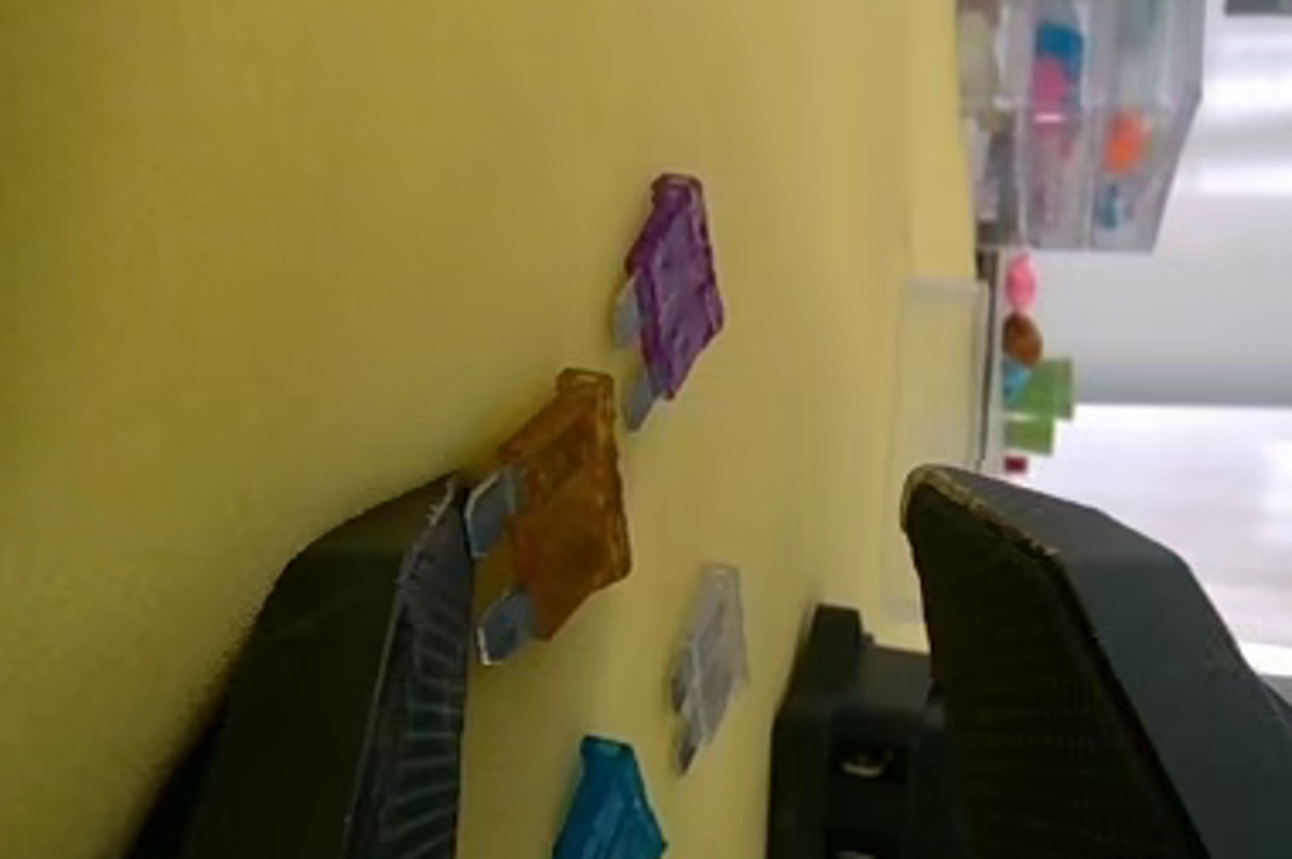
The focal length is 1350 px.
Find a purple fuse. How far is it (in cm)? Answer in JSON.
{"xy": [669, 311], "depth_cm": 13.6}
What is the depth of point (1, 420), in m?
0.059
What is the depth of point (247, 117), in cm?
7.3
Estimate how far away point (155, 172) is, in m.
0.067
